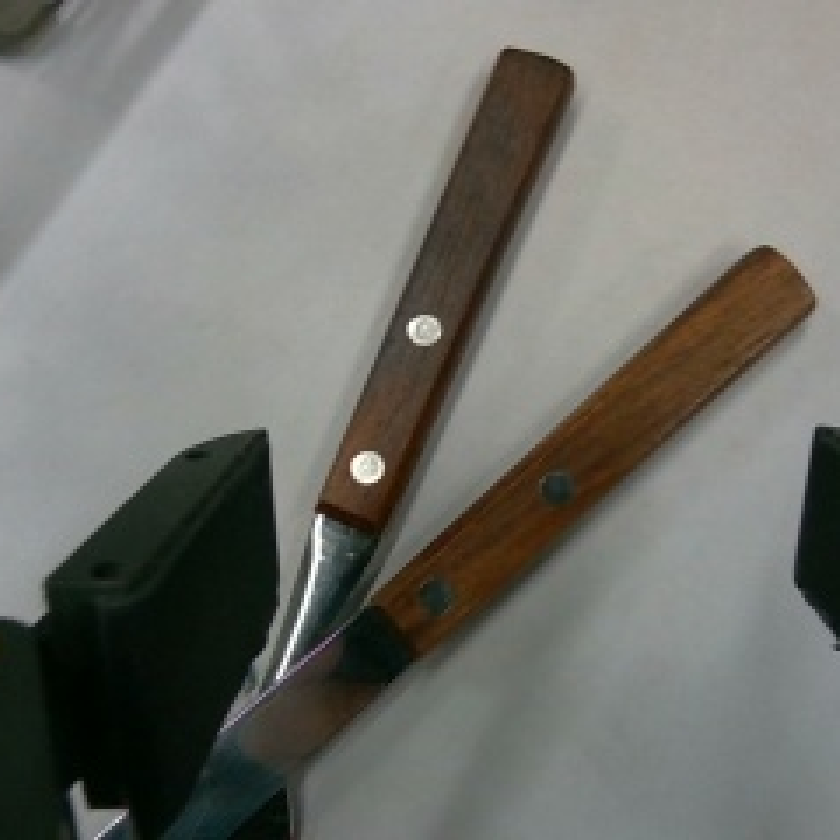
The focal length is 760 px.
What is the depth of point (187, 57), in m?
0.158
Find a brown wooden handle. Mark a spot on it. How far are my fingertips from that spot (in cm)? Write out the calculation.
Where the fingertips would meet: at (544, 471), depth: about 11.4 cm
Brown wooden handle: at (754, 306), depth: about 13.8 cm
Forward = object depth - fingertip depth = 13.8 - 11.4 = 2.4 cm
Right of the fingertips: about 4.0 cm
Down from the fingertips: about -2.8 cm
Straight-line distance = sqrt(forward^2 + right^2 + down^2) = sqrt(2.4^2 + 4.0^2 + (-2.8)^2) = 5.4 cm
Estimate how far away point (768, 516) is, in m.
0.141
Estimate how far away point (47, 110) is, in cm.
15.6
